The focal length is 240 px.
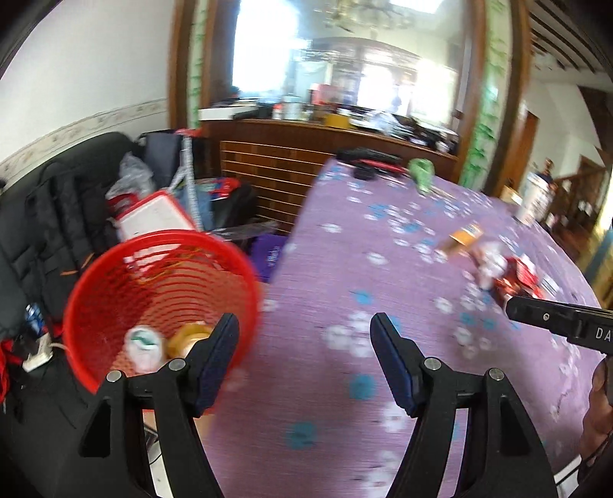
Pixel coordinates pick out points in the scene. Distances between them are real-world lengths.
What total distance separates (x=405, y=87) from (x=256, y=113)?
2.294ft

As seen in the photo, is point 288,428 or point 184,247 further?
point 184,247

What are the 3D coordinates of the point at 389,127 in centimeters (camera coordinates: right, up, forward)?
(34.9, 52.8, 82.6)

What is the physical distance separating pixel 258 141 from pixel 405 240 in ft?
2.808

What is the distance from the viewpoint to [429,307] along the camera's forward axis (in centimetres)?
25.0

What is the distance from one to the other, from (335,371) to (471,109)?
1.074m

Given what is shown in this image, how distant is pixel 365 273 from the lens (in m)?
0.287

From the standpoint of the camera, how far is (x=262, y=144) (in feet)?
3.155

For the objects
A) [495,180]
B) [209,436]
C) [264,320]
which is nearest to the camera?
[209,436]

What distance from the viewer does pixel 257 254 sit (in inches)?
41.60

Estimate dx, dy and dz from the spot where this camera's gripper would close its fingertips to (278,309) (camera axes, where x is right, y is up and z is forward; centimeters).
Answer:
(-2.6, -1.9, 10.0)

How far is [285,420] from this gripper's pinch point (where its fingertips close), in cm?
9.0

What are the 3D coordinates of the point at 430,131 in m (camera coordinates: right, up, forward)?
(0.552, 0.542, 0.823)

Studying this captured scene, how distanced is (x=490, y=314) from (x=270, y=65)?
1327mm

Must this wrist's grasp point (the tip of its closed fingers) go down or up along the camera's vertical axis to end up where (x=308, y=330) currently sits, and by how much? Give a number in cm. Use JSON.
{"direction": "down", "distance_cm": 3.5}

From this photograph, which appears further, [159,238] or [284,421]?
[159,238]

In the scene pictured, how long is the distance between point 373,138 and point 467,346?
823 millimetres

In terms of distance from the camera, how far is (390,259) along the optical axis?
316mm

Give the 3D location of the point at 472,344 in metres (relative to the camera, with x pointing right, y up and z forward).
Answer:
(0.193, -0.103, 0.206)

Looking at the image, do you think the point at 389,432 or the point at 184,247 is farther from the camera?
the point at 184,247

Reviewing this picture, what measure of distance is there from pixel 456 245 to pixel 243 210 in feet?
2.846

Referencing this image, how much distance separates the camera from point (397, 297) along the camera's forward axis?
261 millimetres

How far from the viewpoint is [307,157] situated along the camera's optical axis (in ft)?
3.036

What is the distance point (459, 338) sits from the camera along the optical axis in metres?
0.214

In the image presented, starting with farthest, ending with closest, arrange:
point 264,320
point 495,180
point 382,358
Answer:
point 495,180 → point 264,320 → point 382,358

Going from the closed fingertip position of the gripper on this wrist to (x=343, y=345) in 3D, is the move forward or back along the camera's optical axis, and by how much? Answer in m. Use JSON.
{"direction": "forward", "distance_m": 0.074}

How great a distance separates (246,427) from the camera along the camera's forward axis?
13.5cm
